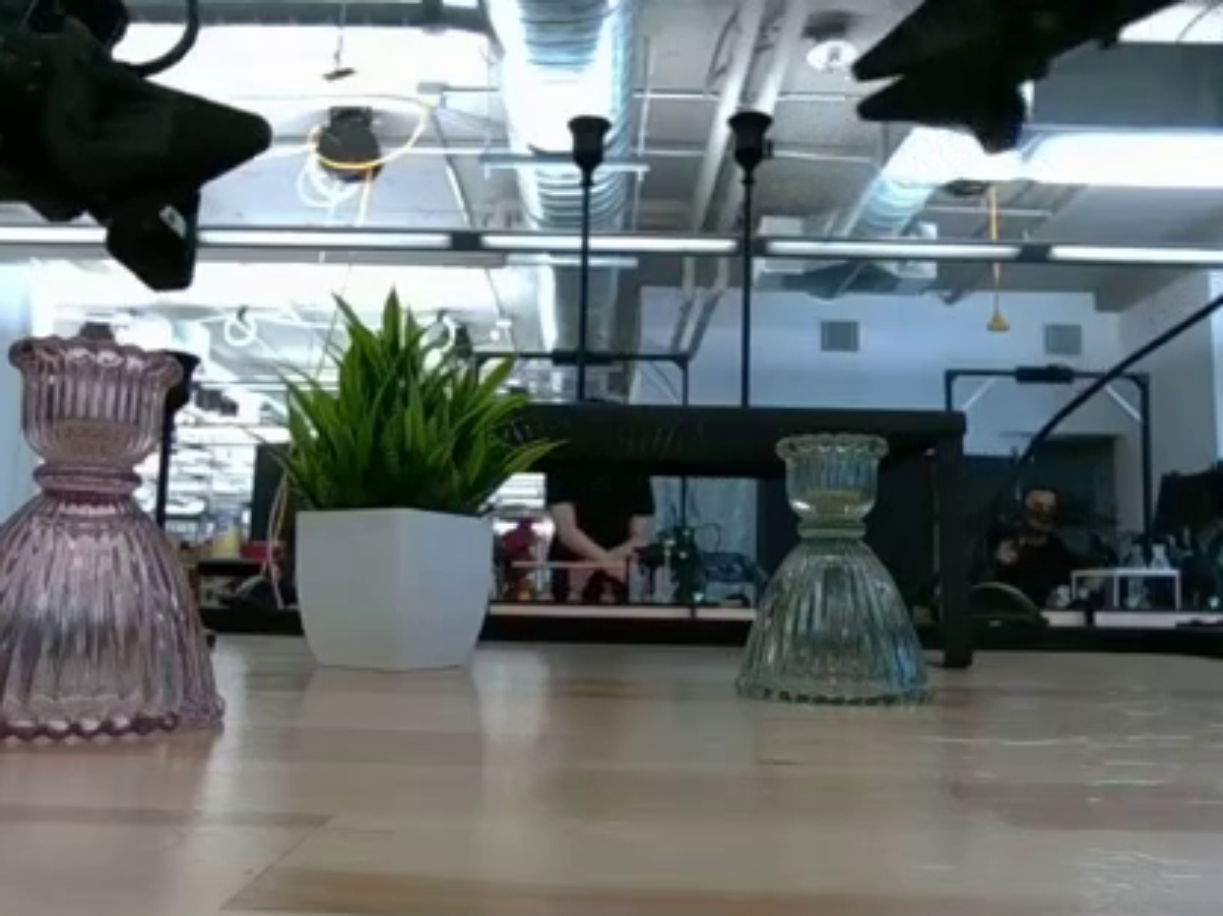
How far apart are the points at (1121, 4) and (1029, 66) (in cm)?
5.2
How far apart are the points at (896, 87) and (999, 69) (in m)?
0.060
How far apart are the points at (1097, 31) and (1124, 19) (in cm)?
1.4
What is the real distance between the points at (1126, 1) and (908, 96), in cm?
11.9
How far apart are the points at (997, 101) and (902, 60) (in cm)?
11.8
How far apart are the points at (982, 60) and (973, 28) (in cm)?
6.9
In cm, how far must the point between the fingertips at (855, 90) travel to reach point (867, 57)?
2.4
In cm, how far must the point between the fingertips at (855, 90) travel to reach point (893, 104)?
2.8
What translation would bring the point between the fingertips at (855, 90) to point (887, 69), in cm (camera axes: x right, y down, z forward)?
1.0, 0.1, -2.9
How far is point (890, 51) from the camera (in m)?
0.545
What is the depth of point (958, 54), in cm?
53.0
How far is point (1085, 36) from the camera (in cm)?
54.2
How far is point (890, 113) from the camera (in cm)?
58.7
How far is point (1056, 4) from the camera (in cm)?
52.5
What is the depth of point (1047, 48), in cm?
54.1
